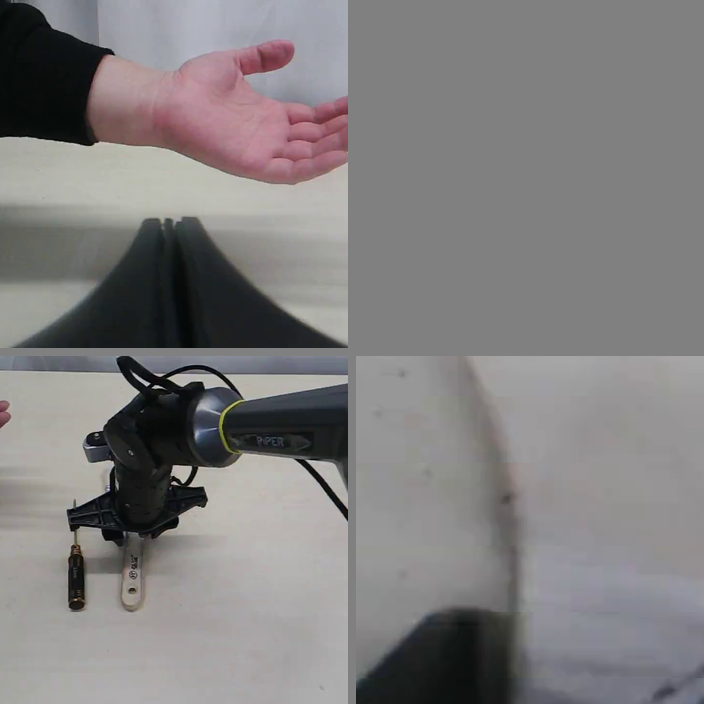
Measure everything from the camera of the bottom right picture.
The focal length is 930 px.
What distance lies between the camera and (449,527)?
0.376 ft

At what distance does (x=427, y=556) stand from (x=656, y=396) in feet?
0.112

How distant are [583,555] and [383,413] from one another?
1.17 inches

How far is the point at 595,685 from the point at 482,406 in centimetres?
3.7

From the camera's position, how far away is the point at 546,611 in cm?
11.4

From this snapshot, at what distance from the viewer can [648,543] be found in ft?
0.372

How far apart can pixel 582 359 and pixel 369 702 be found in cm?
4.7

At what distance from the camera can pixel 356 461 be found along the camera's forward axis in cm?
11.4

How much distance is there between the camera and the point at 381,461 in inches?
4.49

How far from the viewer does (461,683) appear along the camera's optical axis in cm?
10.5

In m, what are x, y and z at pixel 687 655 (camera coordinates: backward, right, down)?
(-0.114, 0.019, 0.016)

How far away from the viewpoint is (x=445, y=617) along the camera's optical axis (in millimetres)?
115

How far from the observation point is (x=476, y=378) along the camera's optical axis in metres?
0.112

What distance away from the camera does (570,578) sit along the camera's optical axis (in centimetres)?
11.4

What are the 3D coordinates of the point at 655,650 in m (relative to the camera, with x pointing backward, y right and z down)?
(-0.114, 0.015, 0.015)

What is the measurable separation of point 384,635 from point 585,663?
25 millimetres

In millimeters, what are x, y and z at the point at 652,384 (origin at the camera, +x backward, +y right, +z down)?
(-110, 15, -18)

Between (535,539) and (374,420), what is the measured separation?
0.079 ft
